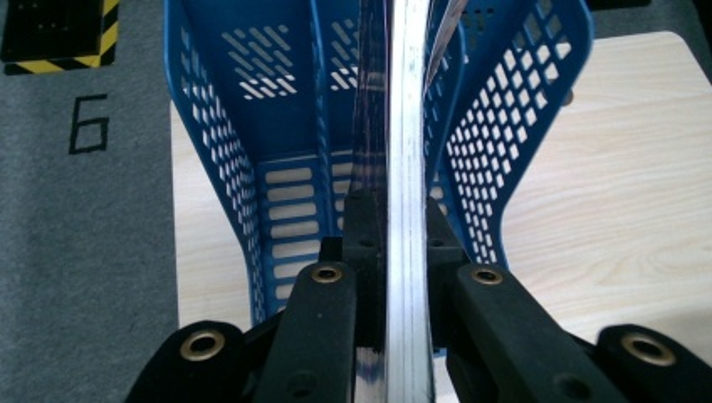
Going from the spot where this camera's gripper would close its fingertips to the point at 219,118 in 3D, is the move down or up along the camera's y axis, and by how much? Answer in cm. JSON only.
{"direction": "up", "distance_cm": 7.5}

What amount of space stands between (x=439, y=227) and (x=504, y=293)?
25 millimetres

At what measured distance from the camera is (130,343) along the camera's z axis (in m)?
0.961

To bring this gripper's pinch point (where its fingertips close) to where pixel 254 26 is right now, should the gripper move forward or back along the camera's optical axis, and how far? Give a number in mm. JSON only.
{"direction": "forward", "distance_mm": 154}

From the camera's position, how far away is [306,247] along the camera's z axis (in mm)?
441

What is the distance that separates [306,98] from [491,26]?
178mm

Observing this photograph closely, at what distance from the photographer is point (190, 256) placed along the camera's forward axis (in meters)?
0.429

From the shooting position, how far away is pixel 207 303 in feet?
1.357

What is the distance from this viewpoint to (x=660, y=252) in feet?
1.528

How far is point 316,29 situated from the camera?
204 millimetres

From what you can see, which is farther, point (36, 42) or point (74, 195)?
point (36, 42)

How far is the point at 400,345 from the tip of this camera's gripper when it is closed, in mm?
52

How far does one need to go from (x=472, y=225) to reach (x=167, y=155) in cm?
103.6

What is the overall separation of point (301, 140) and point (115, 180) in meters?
0.944

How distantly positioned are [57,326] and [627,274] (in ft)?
4.169

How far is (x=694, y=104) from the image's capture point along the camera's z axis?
1.786ft

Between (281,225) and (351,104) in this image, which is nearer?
(351,104)

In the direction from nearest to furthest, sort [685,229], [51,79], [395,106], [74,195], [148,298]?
[395,106] → [685,229] → [148,298] → [74,195] → [51,79]

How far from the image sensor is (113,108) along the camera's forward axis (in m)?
1.184

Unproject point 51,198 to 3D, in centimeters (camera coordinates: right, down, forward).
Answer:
(-90.9, -0.9, 107.8)

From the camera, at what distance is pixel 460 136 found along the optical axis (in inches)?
16.83

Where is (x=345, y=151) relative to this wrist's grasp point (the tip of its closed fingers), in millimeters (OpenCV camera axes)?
(-24, -73, 367)

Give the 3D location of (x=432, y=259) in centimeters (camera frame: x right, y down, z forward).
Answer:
(1.7, 1.3, 8.2)

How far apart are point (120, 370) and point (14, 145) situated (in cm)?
78.4

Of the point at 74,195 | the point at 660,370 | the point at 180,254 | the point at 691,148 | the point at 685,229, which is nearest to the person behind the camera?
the point at 660,370

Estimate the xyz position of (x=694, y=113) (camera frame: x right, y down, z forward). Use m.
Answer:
(0.504, -0.132, 0.539)

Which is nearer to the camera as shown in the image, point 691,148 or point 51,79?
point 691,148
